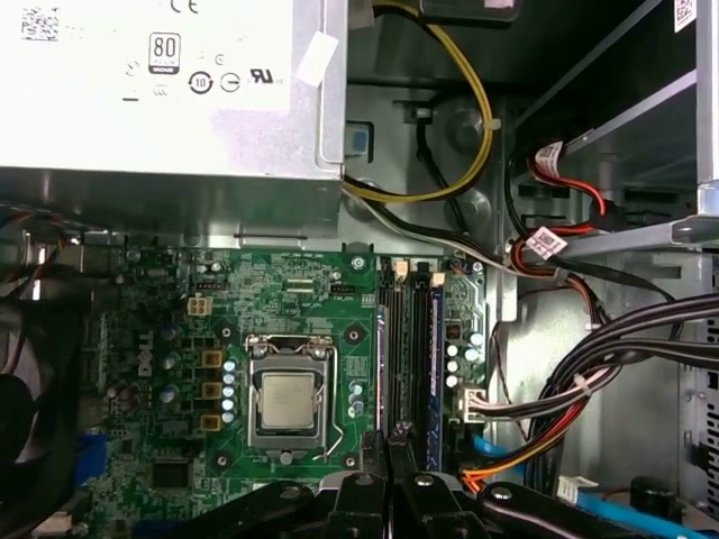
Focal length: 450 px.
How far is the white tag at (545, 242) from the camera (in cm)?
20.9
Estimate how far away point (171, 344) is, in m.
0.259
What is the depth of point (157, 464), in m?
0.256
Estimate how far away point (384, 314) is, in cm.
26.2
